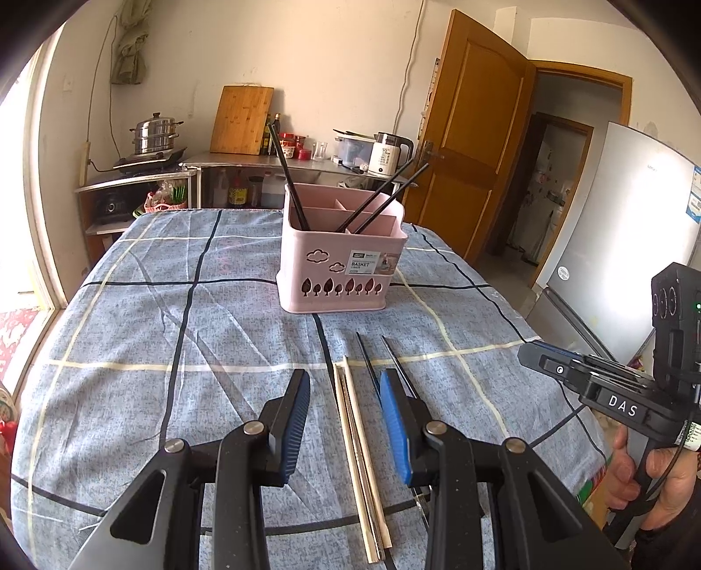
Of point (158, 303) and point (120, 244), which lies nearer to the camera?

Point (158, 303).

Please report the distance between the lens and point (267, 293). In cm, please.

Approx. 35.7 centimetres.

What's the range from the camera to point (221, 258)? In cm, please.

Approx. 38.5 centimetres.

